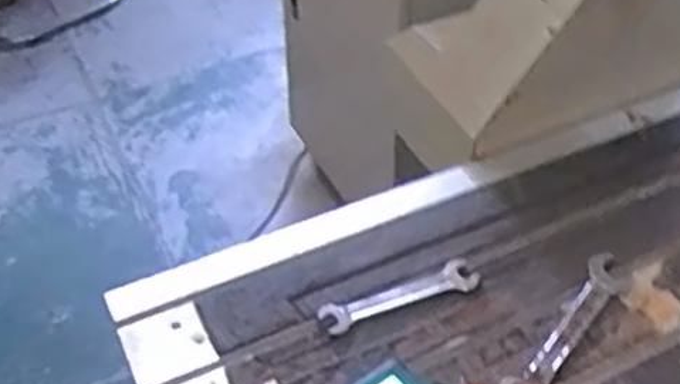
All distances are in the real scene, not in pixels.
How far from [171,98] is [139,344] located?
158.5 cm

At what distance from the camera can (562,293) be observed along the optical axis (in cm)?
101.8

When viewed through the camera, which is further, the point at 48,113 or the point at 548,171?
the point at 48,113

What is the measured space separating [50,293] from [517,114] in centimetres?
126.4

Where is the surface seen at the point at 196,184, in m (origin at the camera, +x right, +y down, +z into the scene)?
(-0.371, -0.021, 2.302)

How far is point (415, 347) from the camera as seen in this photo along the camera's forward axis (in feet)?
3.17

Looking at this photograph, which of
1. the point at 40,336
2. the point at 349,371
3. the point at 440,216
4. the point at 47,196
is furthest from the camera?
the point at 47,196

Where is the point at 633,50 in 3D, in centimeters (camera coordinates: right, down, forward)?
(41.7, -20.0, 120.7)

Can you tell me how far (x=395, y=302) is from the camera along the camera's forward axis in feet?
3.29

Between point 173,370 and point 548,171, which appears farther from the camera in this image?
point 548,171

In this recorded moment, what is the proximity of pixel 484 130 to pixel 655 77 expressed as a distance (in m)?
0.30

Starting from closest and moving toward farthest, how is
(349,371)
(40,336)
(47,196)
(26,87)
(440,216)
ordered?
(349,371) → (440,216) → (40,336) → (47,196) → (26,87)

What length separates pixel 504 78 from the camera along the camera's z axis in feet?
3.80

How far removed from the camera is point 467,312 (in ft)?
3.27

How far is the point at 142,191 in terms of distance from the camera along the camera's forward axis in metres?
2.24

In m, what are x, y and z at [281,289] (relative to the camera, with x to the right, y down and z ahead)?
(-0.067, 0.114, 1.037)

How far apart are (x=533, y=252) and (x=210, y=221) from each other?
1.29m

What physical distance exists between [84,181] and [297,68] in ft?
1.95

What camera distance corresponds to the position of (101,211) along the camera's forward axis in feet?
7.09

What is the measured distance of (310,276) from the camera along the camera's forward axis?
41.09 inches

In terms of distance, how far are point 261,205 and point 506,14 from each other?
1184 millimetres

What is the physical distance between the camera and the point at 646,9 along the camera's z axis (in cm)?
116.0

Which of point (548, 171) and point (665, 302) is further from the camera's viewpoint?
point (548, 171)
